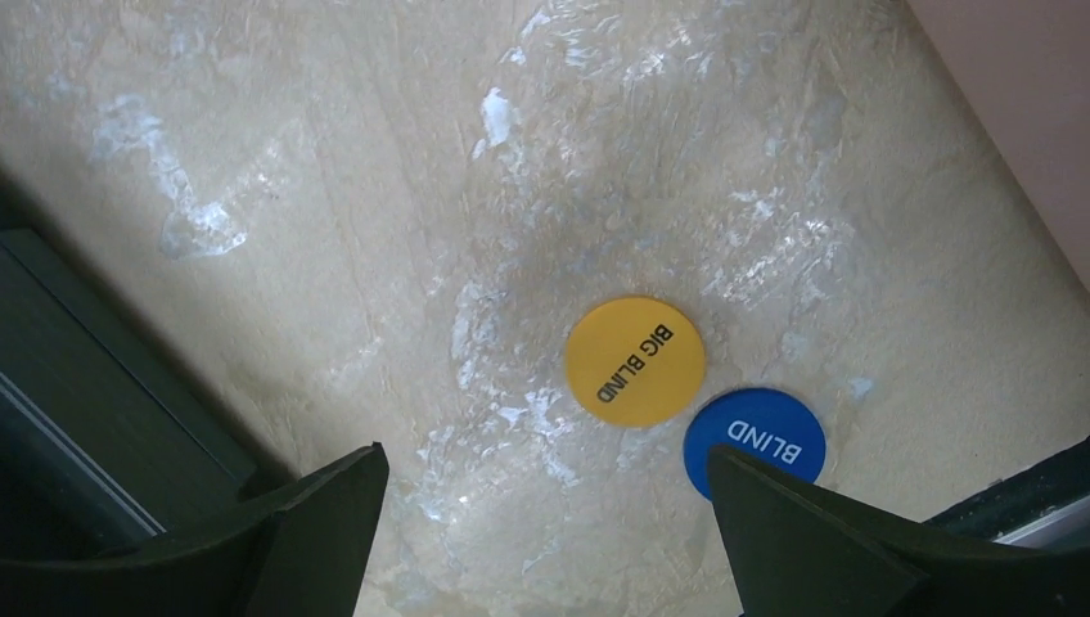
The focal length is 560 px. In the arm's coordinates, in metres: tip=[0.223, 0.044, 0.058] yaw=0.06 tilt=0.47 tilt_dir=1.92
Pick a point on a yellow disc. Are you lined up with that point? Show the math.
Yellow disc: at (634, 356)
Where the gripper would land: (567, 378)
Offset right in the image ≈ 0.023 m
Offset up in the image ≈ 0.009 m
Image right, in the arm's axes = (cos(yaw), sin(yaw)) = (cos(0.06), sin(0.06)) = (0.998, 0.060)
Image up, in the arm's axes = (-sin(yaw), cos(yaw)) = (-0.060, 0.998)
Move = offset right × image right + offset up × image up = 0.023 × (0.998, 0.060) + 0.009 × (-0.060, 0.998) = (0.022, 0.010) m
Target = tip + move = (0.223, 0.044) + (0.022, 0.010) = (0.245, 0.054) m
Length of the move = √(0.022² + 0.010²) = 0.024 m
Lined up (within 0.02 m)? 0.024 ≥ 0.02, so no
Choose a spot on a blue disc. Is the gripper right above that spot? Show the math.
Blue disc: at (759, 420)
Where the gripper would land: (567, 378)
Offset right in the image ≈ 0.066 m
Offset up in the image ≈ -0.014 m
Image right, in the arm's axes = (cos(yaw), sin(yaw)) = (cos(0.06), sin(0.06)) = (0.998, 0.060)
Image up, in the arm's axes = (-sin(yaw), cos(yaw)) = (-0.060, 0.998)
Move = offset right × image right + offset up × image up = 0.066 × (0.998, 0.060) + (-0.014) × (-0.060, 0.998) = (0.067, -0.010) m
Target = tip + move = (0.223, 0.044) + (0.067, -0.010) = (0.290, 0.034) m
Length of the move = √(0.067² + (-0.010)²) = 0.068 m
Lined up (within 0.02 m)? 0.068 ≥ 0.02, so no
